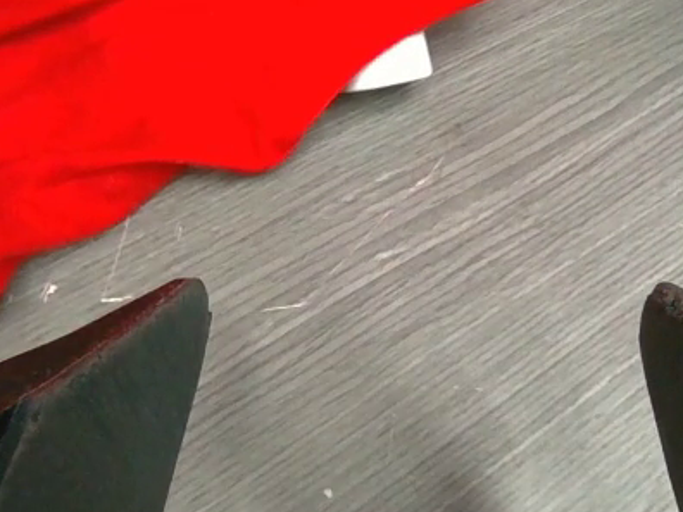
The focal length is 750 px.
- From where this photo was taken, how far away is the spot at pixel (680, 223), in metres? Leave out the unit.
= 0.239
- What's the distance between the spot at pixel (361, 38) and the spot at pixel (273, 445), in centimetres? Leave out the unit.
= 12.0
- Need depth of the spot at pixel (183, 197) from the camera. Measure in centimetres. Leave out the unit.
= 23.4
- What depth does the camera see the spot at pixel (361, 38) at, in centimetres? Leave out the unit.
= 22.5
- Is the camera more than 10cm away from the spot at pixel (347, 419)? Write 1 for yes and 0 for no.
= 1
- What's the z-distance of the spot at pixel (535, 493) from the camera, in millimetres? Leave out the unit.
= 203
